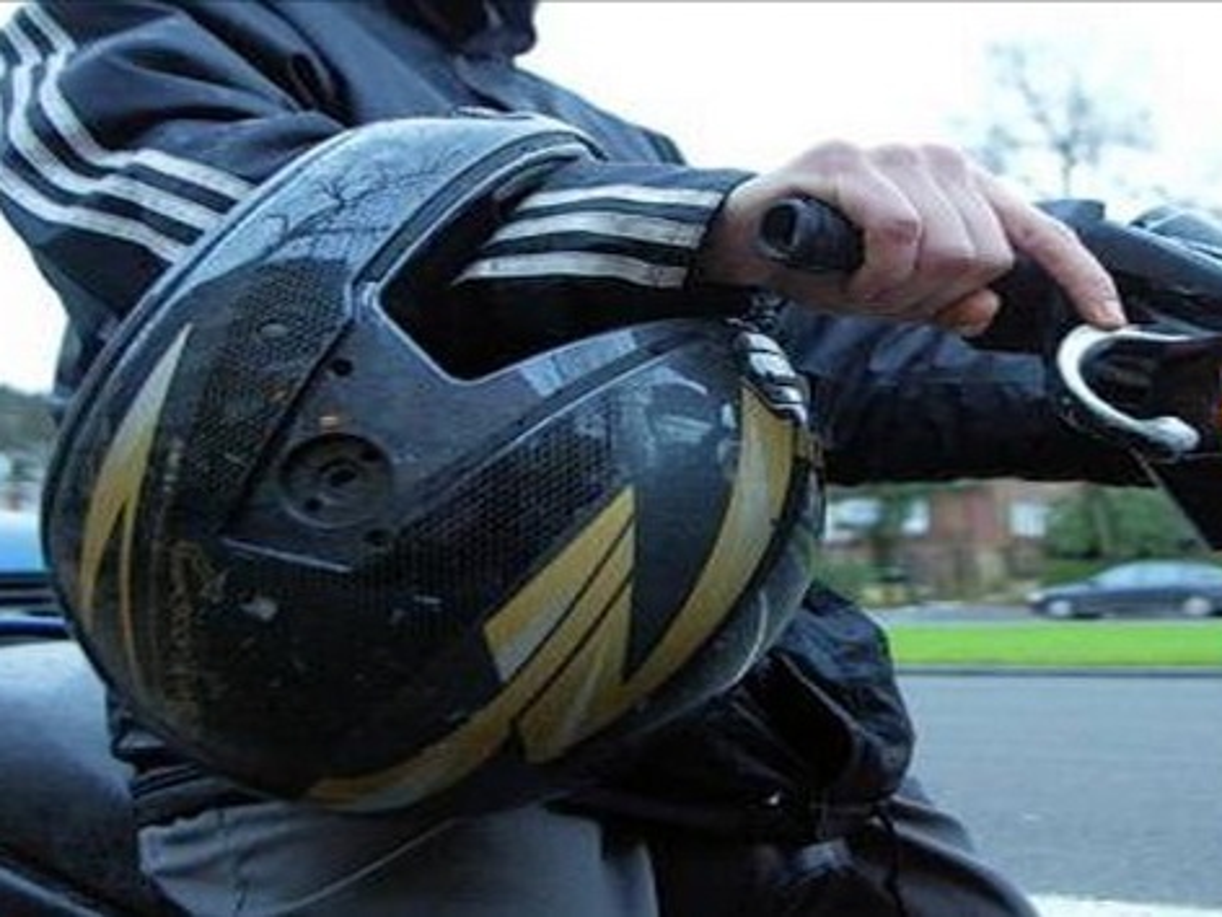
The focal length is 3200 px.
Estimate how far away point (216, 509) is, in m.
1.251
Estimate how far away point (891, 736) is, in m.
1.554
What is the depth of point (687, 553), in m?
1.275
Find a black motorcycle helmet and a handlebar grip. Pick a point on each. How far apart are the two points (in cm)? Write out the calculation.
Black motorcycle helmet: pixel (418, 501), depth ≈ 123.9 cm
Handlebar grip: pixel (842, 255), depth ≈ 127.7 cm
Offset in the image plane ≈ 19.2 cm
Depth offset = 127.7 − 123.9 = 3.8 cm
Total distance = √(offset in the image plane² + depth offset²) = √(19.2² + 3.8²) = 19.6 cm
